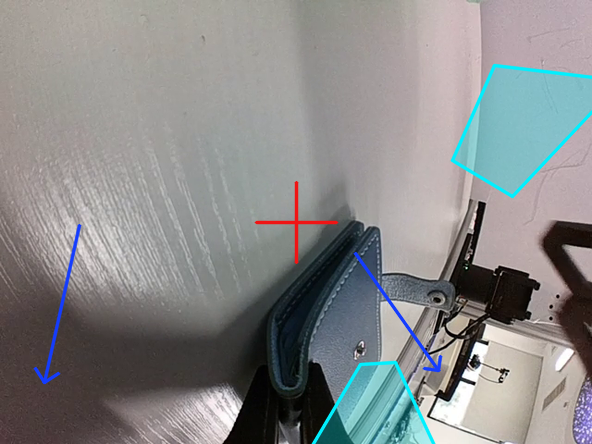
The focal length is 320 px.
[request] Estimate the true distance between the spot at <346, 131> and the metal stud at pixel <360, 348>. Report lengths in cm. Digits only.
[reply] 9.0
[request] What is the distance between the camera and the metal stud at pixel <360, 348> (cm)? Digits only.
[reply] 12.7
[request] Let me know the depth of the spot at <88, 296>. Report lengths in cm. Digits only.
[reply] 4.8
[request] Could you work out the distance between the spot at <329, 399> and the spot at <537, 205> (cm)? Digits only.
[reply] 64.1
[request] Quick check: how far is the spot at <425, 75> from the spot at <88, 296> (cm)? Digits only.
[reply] 19.3
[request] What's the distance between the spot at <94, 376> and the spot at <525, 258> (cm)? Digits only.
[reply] 75.6
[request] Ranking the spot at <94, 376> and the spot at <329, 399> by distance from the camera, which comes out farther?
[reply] spot at <329, 399>
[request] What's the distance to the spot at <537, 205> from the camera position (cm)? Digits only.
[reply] 48.7
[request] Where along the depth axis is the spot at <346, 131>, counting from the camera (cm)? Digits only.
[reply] 10.4
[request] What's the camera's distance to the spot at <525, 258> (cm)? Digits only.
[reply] 55.1
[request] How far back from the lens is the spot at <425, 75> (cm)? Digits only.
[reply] 16.4
